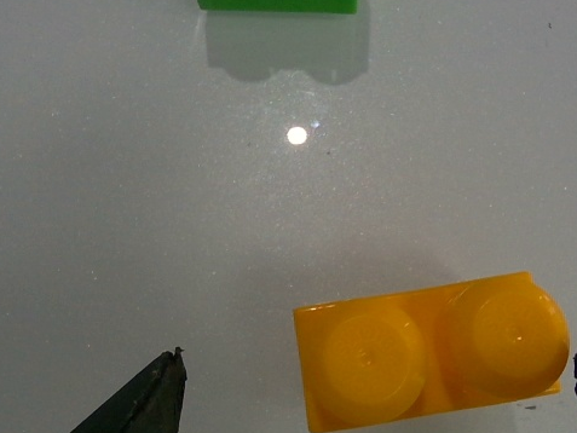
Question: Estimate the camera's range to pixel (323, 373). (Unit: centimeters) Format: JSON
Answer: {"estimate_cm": 10.0}

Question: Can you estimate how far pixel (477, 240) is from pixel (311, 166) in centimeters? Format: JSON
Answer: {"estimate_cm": 6.5}

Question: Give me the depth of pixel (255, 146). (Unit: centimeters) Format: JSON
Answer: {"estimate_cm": 18.2}

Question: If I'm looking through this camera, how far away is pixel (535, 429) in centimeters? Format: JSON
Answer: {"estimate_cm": 14.5}

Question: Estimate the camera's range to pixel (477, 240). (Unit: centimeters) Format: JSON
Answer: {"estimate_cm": 16.4}

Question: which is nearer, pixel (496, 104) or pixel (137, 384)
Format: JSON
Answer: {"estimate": "pixel (137, 384)"}

